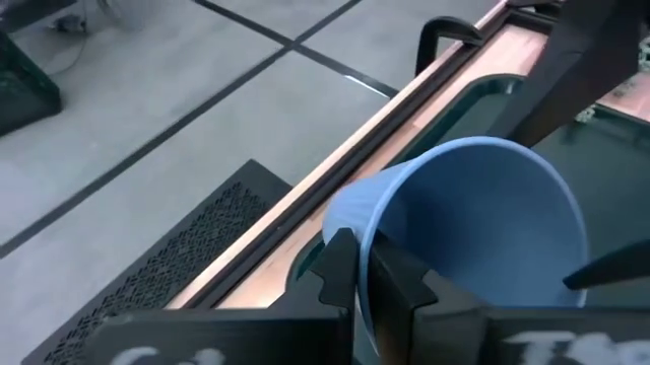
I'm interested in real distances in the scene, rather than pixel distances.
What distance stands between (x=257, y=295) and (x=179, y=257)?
0.411 meters

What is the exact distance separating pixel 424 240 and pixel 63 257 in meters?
1.702

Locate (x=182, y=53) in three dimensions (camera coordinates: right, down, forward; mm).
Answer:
(-968, -885, 2169)

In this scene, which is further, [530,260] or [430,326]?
[530,260]

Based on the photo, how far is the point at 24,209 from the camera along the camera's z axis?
156.6 centimetres

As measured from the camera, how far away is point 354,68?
1.837 meters

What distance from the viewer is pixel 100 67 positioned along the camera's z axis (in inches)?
86.24

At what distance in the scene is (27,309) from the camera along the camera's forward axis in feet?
4.151

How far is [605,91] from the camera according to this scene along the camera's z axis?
140 mm

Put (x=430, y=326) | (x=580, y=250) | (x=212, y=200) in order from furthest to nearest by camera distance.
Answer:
(x=212, y=200) → (x=580, y=250) → (x=430, y=326)

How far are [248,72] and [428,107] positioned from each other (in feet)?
5.551

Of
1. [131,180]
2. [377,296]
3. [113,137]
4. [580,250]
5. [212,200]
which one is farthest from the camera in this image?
[113,137]

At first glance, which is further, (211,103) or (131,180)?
(211,103)

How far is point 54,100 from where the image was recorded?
1.995 m

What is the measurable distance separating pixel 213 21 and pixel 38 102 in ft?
3.992

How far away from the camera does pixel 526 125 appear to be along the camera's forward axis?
0.129 metres

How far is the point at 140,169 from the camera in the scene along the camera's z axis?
1601 millimetres

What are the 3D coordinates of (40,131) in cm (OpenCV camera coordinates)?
(-167.2, -32.0, 188.9)

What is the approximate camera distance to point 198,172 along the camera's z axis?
60.35 inches

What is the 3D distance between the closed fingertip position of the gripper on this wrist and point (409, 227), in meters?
0.077

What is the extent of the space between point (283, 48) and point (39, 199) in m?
1.547

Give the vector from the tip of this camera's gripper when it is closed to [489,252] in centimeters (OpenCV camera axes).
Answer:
(5.9, 1.0, 3.1)

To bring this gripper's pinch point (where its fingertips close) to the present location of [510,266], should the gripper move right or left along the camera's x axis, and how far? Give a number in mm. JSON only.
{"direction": "right", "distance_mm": 63}

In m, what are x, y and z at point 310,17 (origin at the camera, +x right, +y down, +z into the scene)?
(-0.122, -1.158, 2.245)

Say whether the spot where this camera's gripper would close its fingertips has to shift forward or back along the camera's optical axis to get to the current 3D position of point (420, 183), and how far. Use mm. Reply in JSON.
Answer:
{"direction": "forward", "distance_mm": 50}

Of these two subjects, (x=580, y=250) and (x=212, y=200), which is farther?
(x=212, y=200)

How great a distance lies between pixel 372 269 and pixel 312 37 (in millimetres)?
2236
